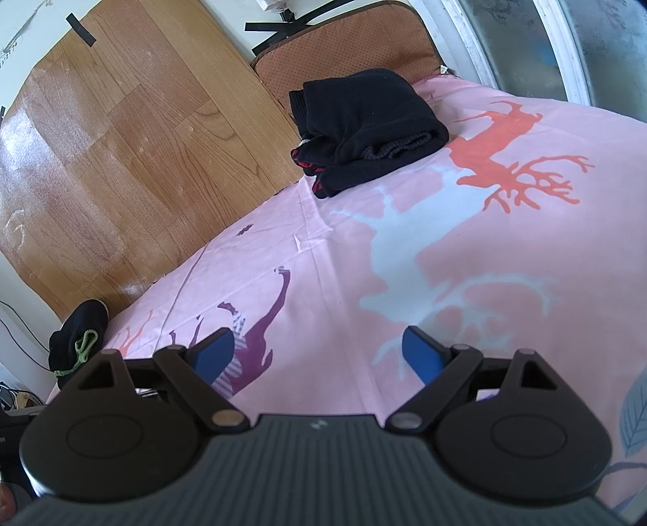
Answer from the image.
Input: How far away from the viewer does the surface at (178, 27) sit?
[A] 14.3 inches
[B] 30.4 inches
Output: A
Input: distance the surface at (250, 399) and the surface at (531, 264)
[A] 3.4 inches
[B] 6.5 inches
[C] 12.7 inches
[D] 24.5 inches
Output: B
Input: Estimate the camera's range to the surface at (237, 45).
[A] 24.0 inches
[B] 35.8 inches
[C] 16.1 inches
[D] 10.8 inches
Output: C
